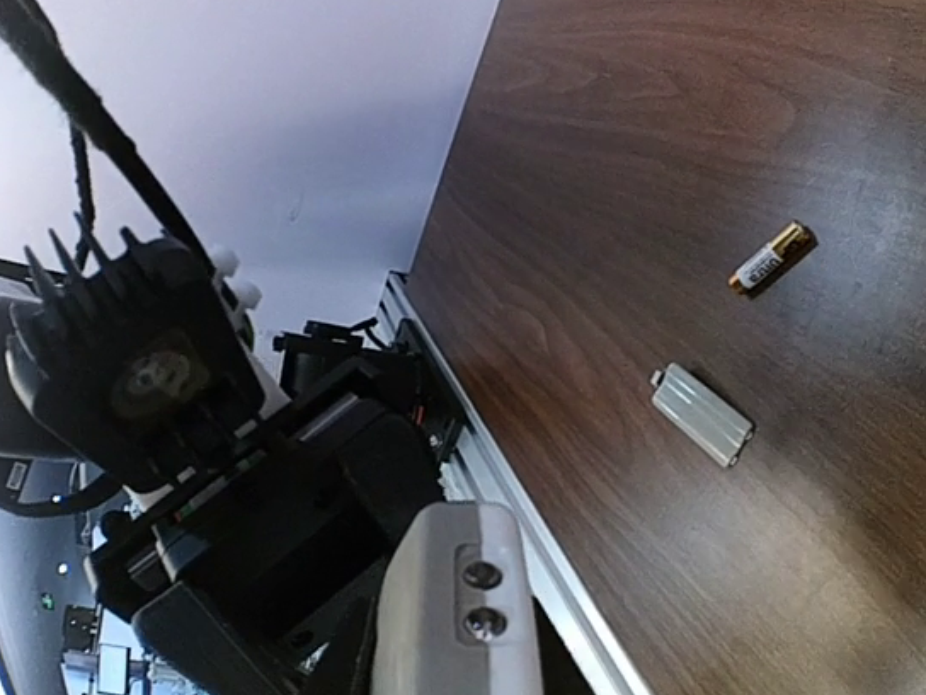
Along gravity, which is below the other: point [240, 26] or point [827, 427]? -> point [827, 427]
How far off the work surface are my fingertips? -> 17.1 centimetres
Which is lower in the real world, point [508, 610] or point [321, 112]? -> point [321, 112]
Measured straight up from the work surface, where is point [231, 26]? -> 27.0 centimetres
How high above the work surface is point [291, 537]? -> 19.0 centimetres
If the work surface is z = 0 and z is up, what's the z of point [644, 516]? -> 0.0 centimetres
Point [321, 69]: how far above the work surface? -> 15.8 centimetres
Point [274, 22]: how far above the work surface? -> 22.5 centimetres
